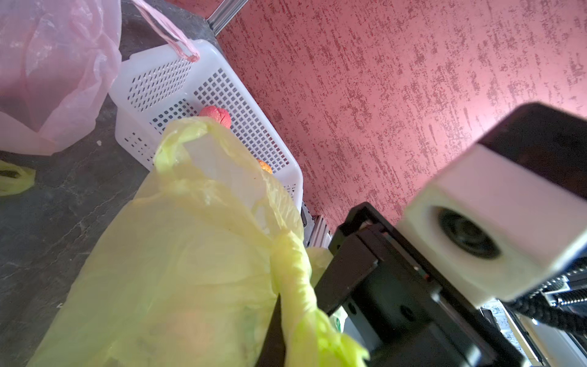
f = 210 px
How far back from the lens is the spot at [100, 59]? 7.9 in
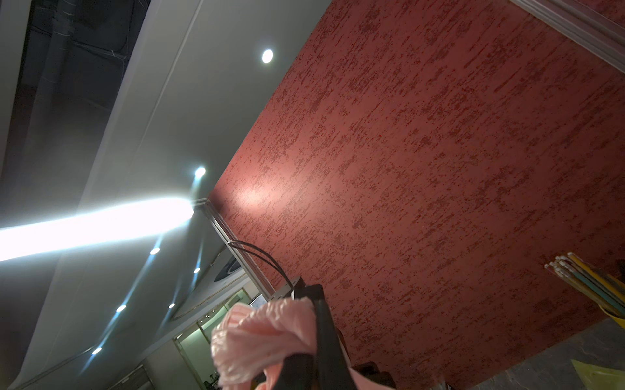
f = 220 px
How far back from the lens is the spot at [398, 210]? 24.1 in
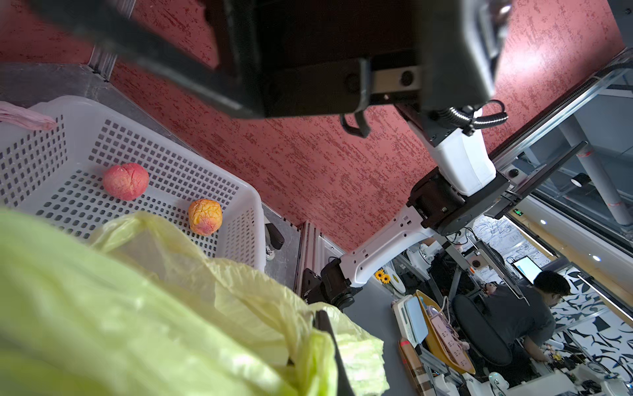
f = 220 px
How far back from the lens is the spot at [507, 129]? 25.9 in
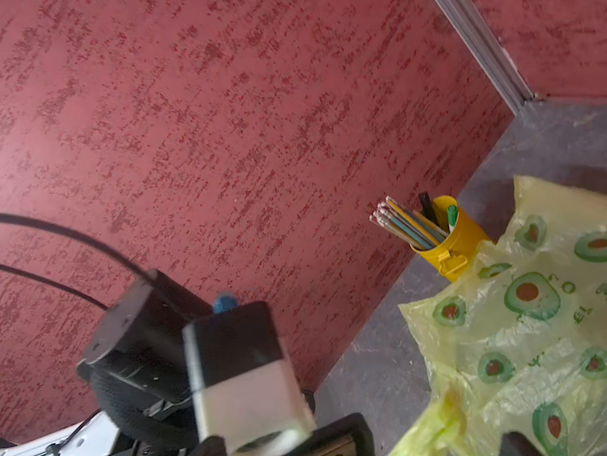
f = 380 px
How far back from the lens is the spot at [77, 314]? 26.1 in
